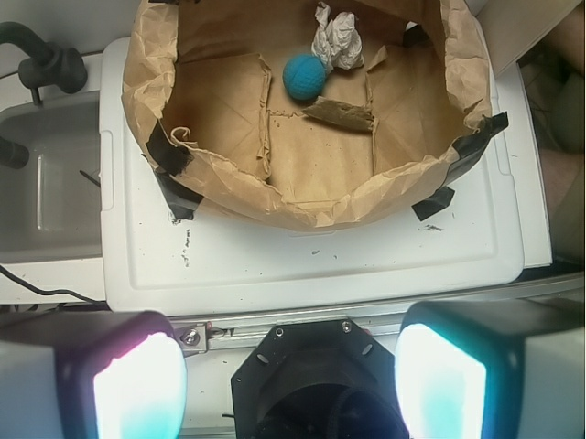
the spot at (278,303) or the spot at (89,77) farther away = spot at (89,77)
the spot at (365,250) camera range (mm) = 288
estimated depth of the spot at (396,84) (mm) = 290
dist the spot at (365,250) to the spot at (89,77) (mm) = 361
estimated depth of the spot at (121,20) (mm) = 292
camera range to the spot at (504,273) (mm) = 284
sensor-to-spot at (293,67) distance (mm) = 268
